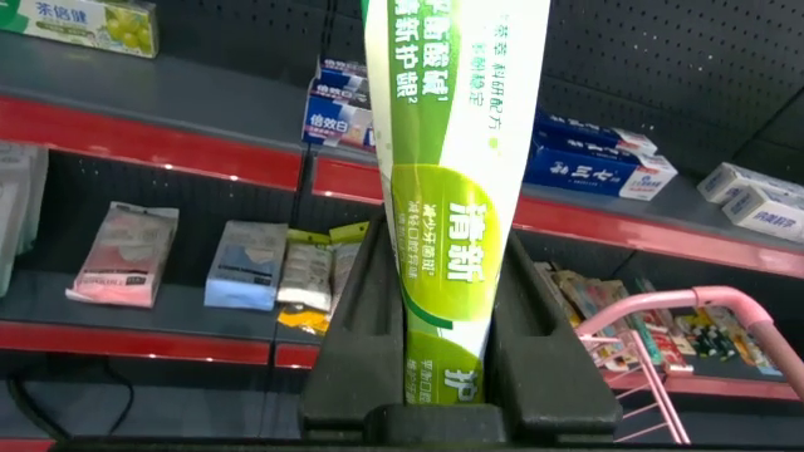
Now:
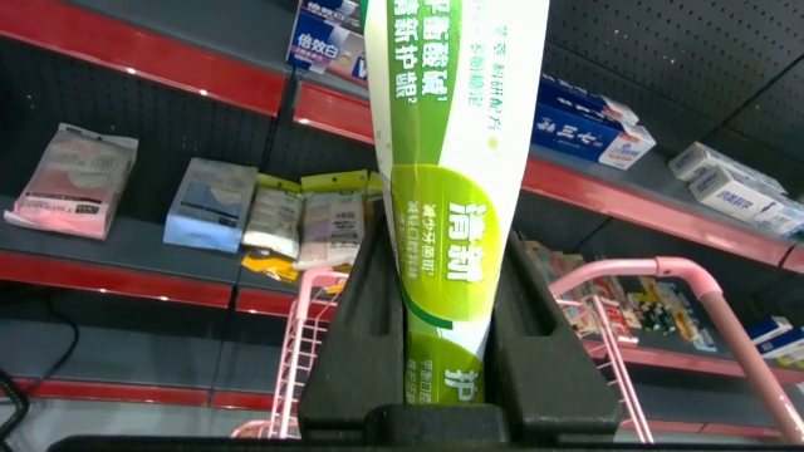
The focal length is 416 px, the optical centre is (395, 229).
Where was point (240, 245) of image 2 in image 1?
[275, 302]
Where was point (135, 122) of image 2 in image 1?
[175, 193]
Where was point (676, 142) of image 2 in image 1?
[702, 163]
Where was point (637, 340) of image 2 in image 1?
[692, 369]
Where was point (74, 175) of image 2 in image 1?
[124, 249]
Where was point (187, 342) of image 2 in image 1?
[233, 395]
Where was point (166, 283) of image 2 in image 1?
[210, 344]
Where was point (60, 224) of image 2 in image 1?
[113, 296]
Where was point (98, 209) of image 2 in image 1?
[145, 279]
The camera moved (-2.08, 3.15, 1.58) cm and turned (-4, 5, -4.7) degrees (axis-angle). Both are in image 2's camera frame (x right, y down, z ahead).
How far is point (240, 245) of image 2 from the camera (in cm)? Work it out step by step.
Same point in image 1: (275, 302)
Lens distortion: small
With the camera's turn undone = (275, 302) rotated by (4, -5, 4.7) degrees = (231, 262)
Shift in y = 262 - 245 = 17 px
Pixels from centre = 262 - 229 = 33 px
Depth = (focal length · move down - pixels from centre · move ahead) / shift = (416 · 3.15 - 33 · 1.58) / 17 = (1310.4 - 52.14) / 17 = 1258.26 / 17 = 74.0 cm
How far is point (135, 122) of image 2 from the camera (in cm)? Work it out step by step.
Same point in image 1: (175, 193)
Lens distortion: small
With the camera's turn undone = (175, 193) rotated by (4, -5, 4.7) degrees = (129, 140)
Shift in y = 140 - 122 = 18 px
Pixels from centre = 140 - 229 = -89 px
Depth = (focal length · move down - pixels from centre · move ahead) / shift = (416 · 3.15 - (-89) · 1.58) / 18 = (1310.4 - (-140.62)) / 18 = 1451.02 / 18 = 80.6 cm
